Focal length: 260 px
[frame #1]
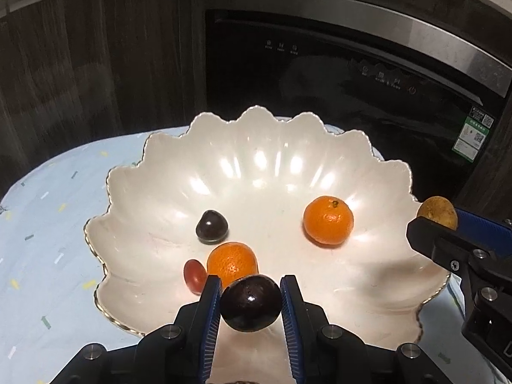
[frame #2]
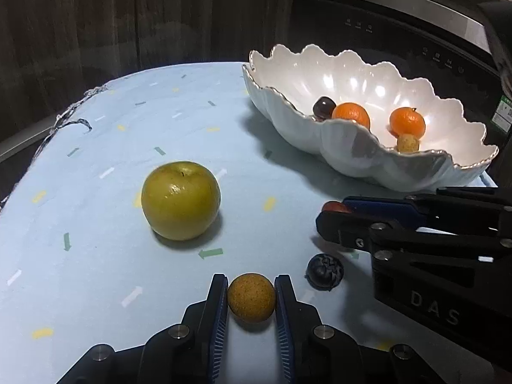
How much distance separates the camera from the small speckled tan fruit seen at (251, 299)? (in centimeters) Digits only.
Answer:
11
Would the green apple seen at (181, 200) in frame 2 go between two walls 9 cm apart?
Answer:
yes
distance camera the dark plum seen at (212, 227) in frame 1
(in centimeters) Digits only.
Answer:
22
